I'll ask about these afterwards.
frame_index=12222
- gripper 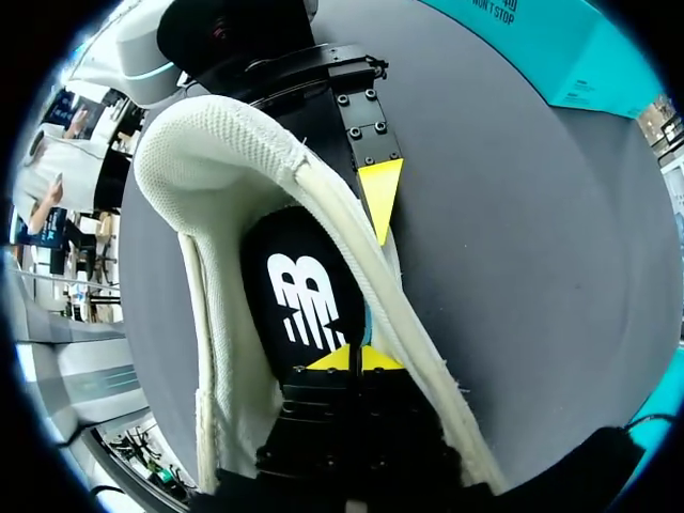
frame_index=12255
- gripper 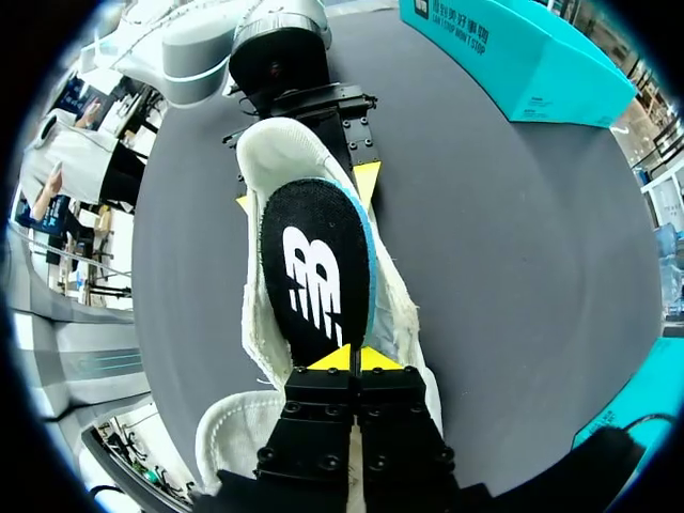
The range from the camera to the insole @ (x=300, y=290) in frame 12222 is 4.1 inches.
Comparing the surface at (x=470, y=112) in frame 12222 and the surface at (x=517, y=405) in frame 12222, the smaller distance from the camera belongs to the surface at (x=517, y=405) in frame 12222.
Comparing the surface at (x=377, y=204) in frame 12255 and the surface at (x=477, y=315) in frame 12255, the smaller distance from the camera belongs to the surface at (x=477, y=315) in frame 12255.
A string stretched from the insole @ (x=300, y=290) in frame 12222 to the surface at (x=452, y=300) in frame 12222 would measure 3.4 inches.
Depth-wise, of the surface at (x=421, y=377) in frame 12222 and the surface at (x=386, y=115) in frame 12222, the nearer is the surface at (x=421, y=377) in frame 12222.
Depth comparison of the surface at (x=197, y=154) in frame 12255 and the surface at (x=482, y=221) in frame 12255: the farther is the surface at (x=197, y=154) in frame 12255.
